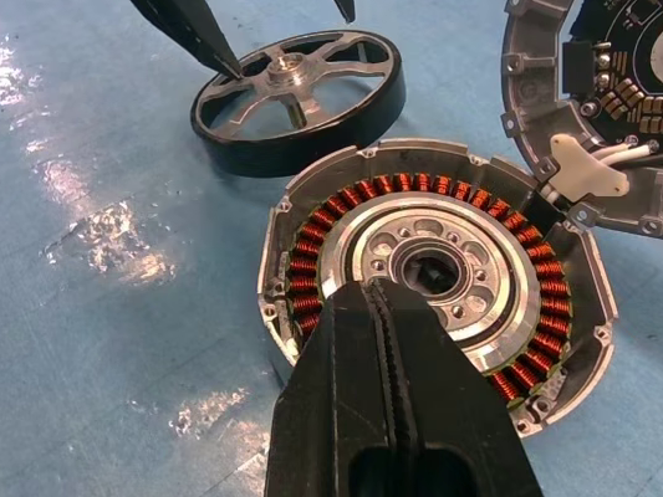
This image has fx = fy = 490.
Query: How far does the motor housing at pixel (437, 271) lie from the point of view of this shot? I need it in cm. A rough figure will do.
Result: 15 centimetres.
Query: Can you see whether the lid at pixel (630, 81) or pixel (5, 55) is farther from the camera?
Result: Pixel (5, 55).
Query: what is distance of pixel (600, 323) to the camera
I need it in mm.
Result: 130 millimetres.
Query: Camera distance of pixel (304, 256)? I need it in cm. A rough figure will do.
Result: 14 centimetres.
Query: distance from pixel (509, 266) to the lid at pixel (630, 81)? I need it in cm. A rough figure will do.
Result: 6 centimetres.
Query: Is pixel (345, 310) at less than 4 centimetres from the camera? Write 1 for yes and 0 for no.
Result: 0
